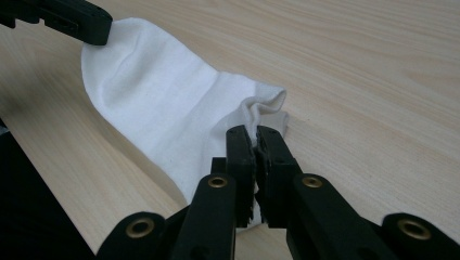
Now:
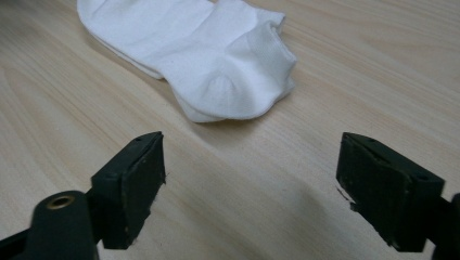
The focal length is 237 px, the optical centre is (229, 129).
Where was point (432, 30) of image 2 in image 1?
out of view
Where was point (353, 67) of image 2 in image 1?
[395, 102]
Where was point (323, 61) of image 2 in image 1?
[367, 97]
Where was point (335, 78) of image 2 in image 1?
[379, 113]
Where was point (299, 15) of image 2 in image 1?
[341, 53]
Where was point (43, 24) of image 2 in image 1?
hidden
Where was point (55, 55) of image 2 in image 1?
hidden
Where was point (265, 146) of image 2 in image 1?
hidden
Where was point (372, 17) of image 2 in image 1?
[412, 51]
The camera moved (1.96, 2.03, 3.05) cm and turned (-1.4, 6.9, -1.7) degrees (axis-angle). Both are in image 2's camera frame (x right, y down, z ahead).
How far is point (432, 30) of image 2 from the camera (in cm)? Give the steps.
Same point in image 1: out of view, so can't triangulate
Depth by eye: about 17.1 cm
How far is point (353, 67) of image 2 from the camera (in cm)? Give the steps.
Same point in image 1: (395, 102)
Lens distortion: small
With the camera's turn undone = (395, 102) rotated by (1.4, -6.9, 1.7) degrees = (357, 102)
Shift in y = 102 - 67 = 35 px
Pixels from centre = 102 - 129 = -27 px
Depth = (focal length * move down - pixels from centre * move ahead) / shift = (237 * 2.03 - (-27) * 3.05) / 35 = (481.11 - (-82.35)) / 35 = 563.46 / 35 = 16.1 cm
